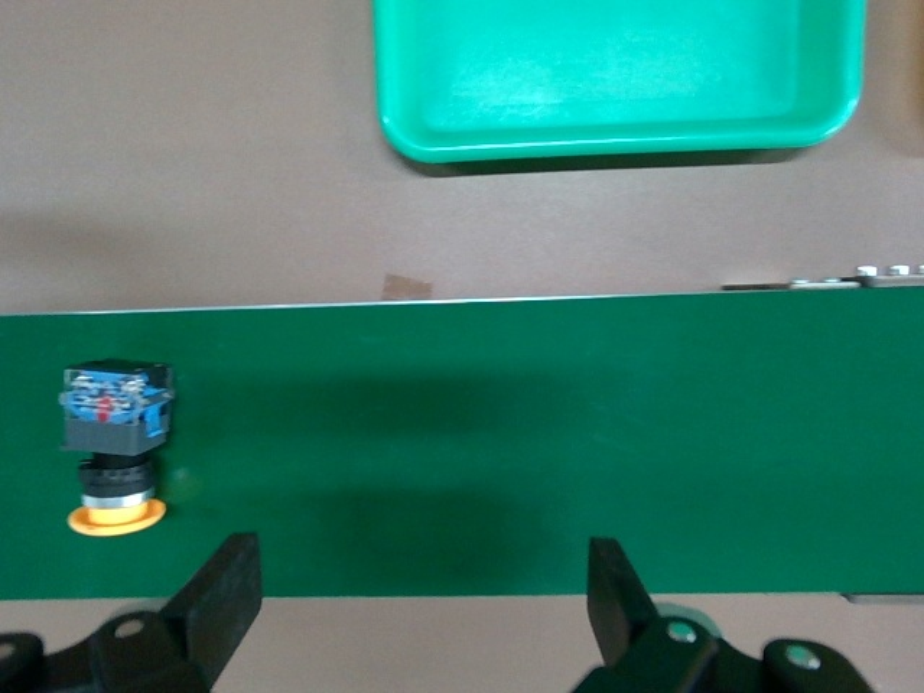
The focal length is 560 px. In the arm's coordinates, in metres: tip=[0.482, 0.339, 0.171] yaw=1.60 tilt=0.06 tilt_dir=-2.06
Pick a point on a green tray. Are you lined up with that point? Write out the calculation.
Green tray: at (482, 78)
Spot straight below the gripper: (454, 452)
Gap right in the image: about 0.016 m
Gap up in the image: about 0.201 m
Image right, in the arm's axes = (cos(yaw), sin(yaw)) = (cos(1.60), sin(1.60)) = (-0.029, 1.000)
Image up, in the arm's axes = (-sin(yaw), cos(yaw)) = (-1.000, -0.029)
Move = gap right * image right + gap up * image up = 0.016 * (-0.029, 1.000) + 0.201 * (-1.000, -0.029) = (-0.201, 0.010) m
Target = tip + move = (0.482, 0.339) + (-0.201, 0.010) = (0.281, 0.349) m
Length of the move = sqrt((-0.201)^2 + 0.010^2) = 0.201 m
Lined up (within 0.02 m)? 0.201 >= 0.02, so no
